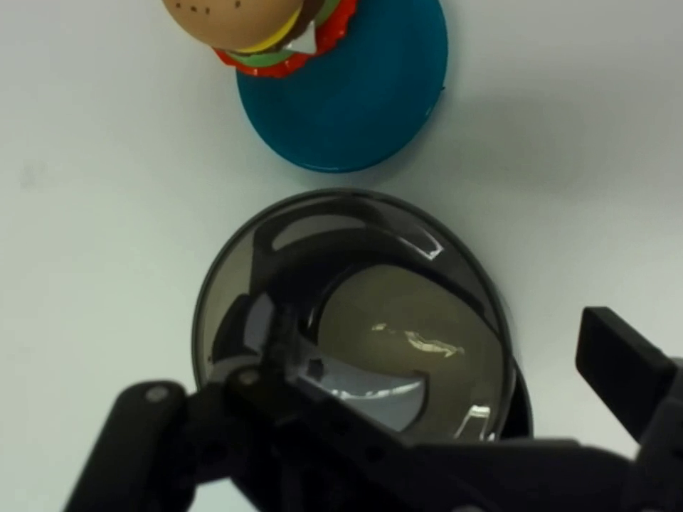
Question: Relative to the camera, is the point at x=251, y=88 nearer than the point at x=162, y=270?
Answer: yes

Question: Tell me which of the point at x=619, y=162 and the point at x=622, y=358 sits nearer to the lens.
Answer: the point at x=622, y=358

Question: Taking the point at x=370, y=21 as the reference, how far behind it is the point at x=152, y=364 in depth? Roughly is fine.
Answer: about 76 mm

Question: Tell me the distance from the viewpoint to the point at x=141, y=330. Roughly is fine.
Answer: about 298 mm

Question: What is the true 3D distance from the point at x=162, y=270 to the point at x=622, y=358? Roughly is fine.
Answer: about 228 mm

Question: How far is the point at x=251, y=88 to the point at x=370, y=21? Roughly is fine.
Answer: about 62 mm

